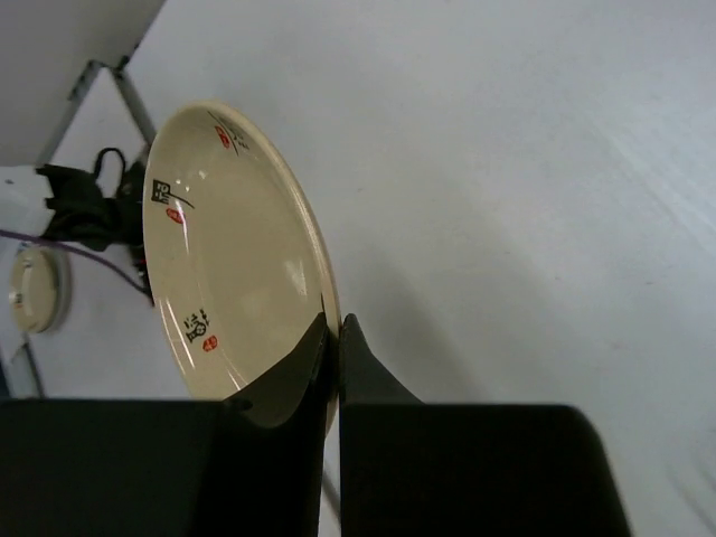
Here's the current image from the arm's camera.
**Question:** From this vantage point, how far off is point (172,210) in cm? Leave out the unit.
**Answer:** 21.8

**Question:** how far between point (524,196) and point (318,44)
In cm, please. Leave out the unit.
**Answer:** 28.7

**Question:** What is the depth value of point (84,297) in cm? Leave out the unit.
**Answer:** 71.5

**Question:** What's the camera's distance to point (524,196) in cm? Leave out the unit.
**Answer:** 36.1

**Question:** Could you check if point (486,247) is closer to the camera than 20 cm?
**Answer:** no

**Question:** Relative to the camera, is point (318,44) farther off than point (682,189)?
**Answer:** yes

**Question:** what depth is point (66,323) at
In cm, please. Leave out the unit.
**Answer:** 74.6

